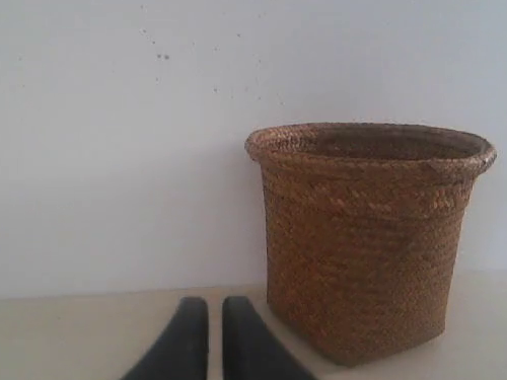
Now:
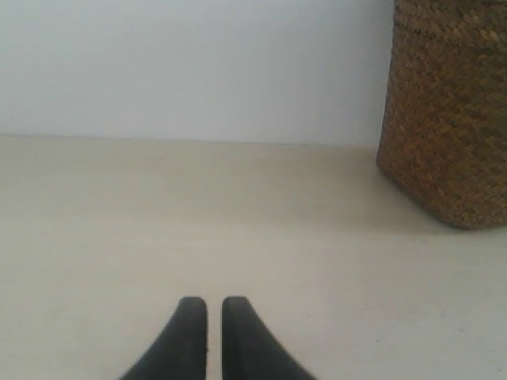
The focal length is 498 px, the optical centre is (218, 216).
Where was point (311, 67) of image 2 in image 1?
[199, 220]
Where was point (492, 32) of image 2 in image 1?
[339, 200]
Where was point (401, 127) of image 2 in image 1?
[281, 274]
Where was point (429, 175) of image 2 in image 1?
[311, 317]
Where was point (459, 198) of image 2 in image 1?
[340, 337]
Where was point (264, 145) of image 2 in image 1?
[161, 293]
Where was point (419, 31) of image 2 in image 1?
[282, 196]
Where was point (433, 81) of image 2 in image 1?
[300, 237]
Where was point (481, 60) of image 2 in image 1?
[334, 221]
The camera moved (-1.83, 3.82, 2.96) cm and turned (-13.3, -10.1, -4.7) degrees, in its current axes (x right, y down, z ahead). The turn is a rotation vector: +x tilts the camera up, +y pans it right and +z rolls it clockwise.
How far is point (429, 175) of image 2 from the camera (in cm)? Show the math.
In image 1: (311, 317)
Lens distortion: small
Corrected for the turn = (311, 317) rotated by (13.3, 10.1, 4.7) degrees = (399, 213)
Parallax in y = 213 - 175 = 38 px
Pixels from centre = 213 - 216 = -3 px
Depth = (focal length * move down - pixels from centre * move ahead) / parallax = (498 * 3.82 - (-3) * 2.96) / 38 = (1902.36 - (-8.88)) / 38 = 1911.24 / 38 = 50.3 cm
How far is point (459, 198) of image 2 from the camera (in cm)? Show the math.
In image 1: (340, 337)
Lens distortion: small
Corrected for the turn = (340, 337) rotated by (13.3, 10.1, 4.7) degrees = (427, 236)
Parallax in y = 236 - 198 = 38 px
Pixels from centre = 236 - 216 = 20 px
Depth = (focal length * move down - pixels from centre * move ahead) / parallax = (498 * 3.82 - 20 * 2.96) / 38 = (1902.36 - 59.2) / 38 = 1843.16 / 38 = 48.5 cm
